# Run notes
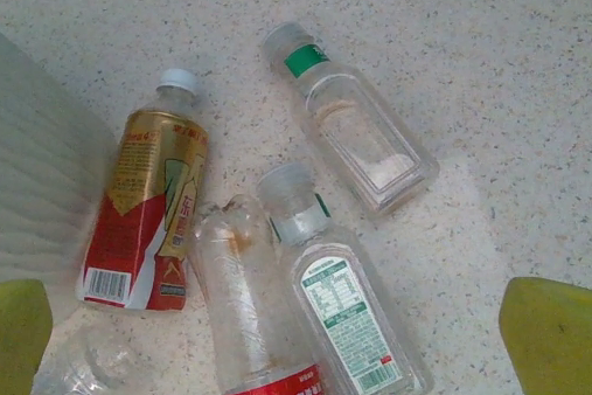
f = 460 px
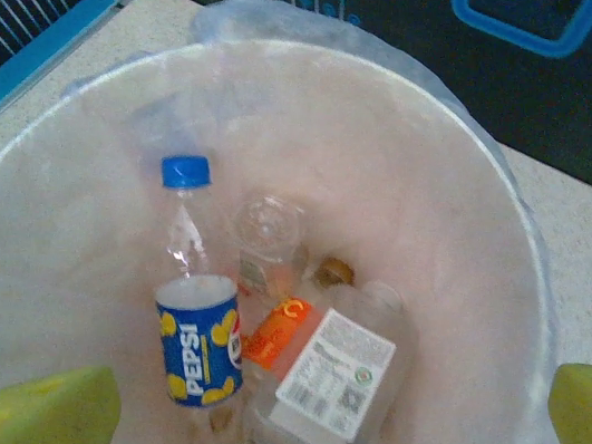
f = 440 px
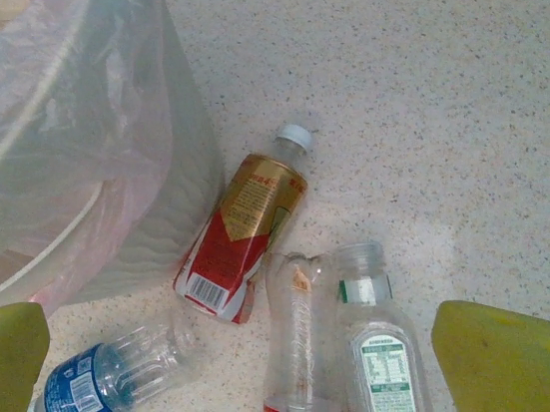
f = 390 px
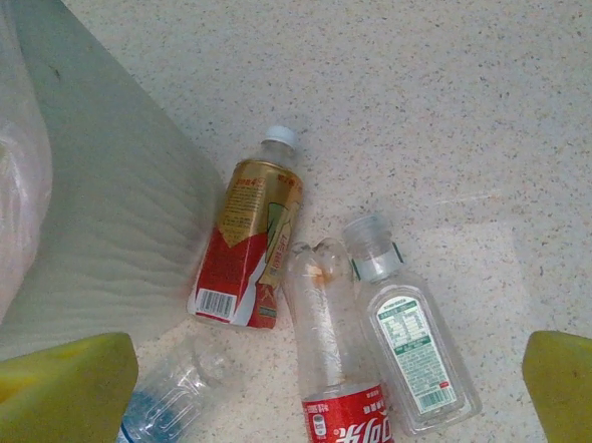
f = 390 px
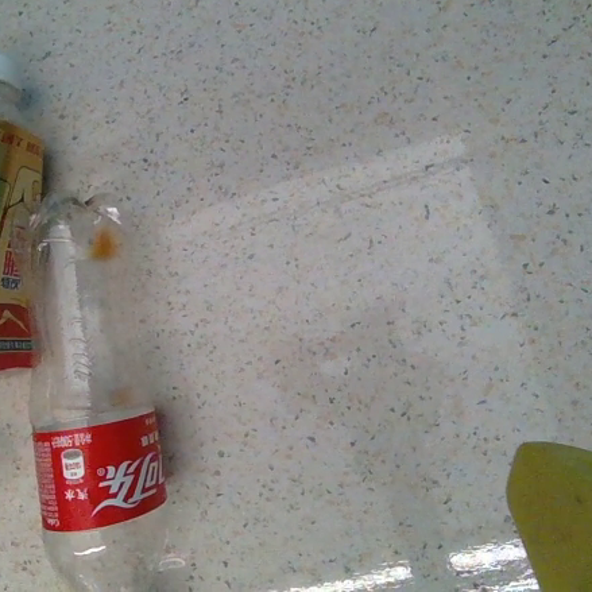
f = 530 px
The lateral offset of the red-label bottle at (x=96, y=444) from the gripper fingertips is 2.6 in left.
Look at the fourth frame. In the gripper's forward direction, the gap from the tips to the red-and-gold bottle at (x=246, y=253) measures 7.5 in.
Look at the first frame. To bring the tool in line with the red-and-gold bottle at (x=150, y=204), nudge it left.
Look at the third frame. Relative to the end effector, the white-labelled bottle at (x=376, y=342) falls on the right.
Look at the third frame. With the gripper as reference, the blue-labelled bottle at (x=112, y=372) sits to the left.
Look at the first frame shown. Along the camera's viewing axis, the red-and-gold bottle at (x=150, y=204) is 12.0 in out.
